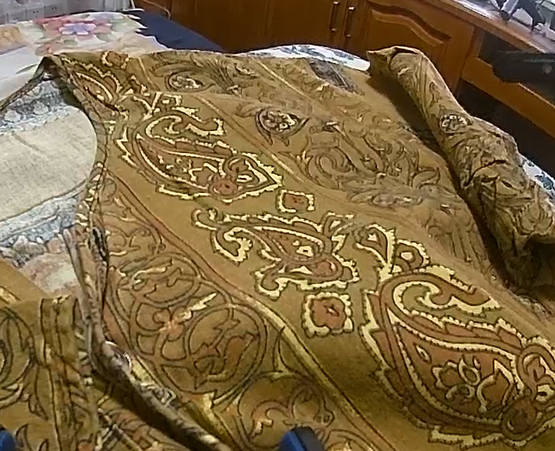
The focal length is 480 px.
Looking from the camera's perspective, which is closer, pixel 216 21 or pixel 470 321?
pixel 470 321

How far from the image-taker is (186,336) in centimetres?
13.1

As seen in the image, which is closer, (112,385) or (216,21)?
(112,385)

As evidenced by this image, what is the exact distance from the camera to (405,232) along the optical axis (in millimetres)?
172

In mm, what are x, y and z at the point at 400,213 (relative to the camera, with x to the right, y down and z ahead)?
(51, -6, 194)

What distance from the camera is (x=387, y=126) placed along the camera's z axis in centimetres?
27.0

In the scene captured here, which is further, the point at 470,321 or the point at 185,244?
the point at 185,244

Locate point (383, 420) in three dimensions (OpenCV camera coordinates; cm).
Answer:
(3.4, 5.6, 13.4)

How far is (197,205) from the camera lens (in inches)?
7.35

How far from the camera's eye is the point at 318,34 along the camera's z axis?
4.692ft

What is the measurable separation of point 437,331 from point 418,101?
18.3 centimetres

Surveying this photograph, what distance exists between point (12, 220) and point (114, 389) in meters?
0.09

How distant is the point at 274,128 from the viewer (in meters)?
0.23

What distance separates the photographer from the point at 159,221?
0.17 metres

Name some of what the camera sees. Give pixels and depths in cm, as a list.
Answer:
- mustard paisley shirt (312, 298): 14.6 cm

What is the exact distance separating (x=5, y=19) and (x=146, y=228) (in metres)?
1.91

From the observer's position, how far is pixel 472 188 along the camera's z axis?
22.0cm

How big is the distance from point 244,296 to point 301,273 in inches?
0.86
